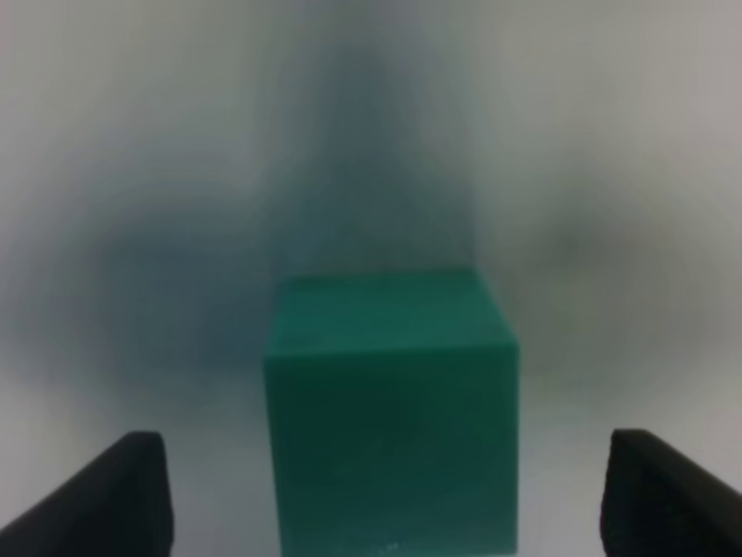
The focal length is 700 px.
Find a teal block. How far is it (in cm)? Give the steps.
Pixel: (392, 366)
Endpoints: (269, 413), (517, 413)
Size in the image = 517 - 269 = 248 px
Real size ≈ 4.0 cm
Distance = focal length * real size / size in the image = 700 * 4.0 / 248 = 11.3 cm
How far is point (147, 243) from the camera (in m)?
0.141
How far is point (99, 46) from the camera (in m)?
0.131
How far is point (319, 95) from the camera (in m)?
0.133
